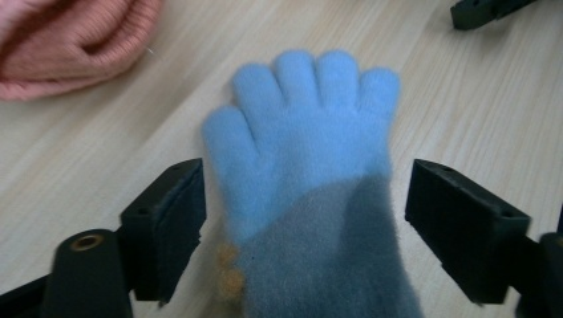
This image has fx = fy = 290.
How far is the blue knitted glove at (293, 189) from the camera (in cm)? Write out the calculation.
Real span ≈ 6.3 cm
Endpoints: (223, 195), (389, 181)
Span in the image = √((389 - 223)² + (195 - 181)²) = 167 px
Depth = focal length × real span / span in the image = 290 × 6.3 / 167 = 10.9 cm
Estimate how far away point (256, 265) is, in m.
0.091
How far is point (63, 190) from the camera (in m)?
0.120
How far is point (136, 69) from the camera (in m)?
0.142
